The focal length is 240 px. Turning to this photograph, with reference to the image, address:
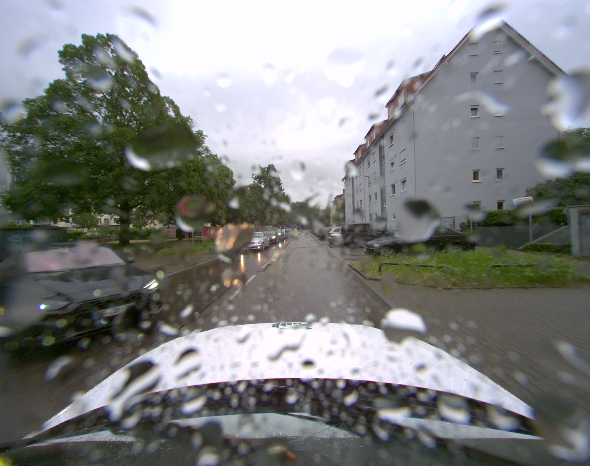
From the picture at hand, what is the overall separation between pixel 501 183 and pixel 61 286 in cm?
2790

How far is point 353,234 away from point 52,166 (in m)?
17.7

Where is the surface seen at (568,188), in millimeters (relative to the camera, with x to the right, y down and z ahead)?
(18324, -2939, 16817)

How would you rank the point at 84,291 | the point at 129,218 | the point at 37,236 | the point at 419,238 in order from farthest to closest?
the point at 129,218
the point at 37,236
the point at 419,238
the point at 84,291

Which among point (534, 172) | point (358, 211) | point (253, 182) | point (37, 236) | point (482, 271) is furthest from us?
point (358, 211)

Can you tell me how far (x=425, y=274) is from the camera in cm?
617

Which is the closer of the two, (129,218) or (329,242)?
(129,218)

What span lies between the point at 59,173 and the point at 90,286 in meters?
13.9

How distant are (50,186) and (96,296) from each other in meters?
13.8

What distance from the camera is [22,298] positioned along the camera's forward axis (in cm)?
307

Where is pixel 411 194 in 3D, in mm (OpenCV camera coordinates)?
(10724, -3554, 22783)

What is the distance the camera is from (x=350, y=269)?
859 cm

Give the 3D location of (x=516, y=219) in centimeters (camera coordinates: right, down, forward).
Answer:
(1366, -84, 1540)

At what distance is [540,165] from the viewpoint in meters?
21.1

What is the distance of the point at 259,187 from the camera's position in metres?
36.6

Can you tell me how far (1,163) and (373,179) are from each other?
36353 mm

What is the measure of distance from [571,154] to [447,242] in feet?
138

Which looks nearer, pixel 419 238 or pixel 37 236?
pixel 419 238

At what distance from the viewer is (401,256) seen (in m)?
8.40

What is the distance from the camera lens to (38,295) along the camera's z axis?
3.15m

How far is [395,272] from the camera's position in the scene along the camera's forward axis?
693cm

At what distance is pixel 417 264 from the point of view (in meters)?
6.94

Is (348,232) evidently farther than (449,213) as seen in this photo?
No
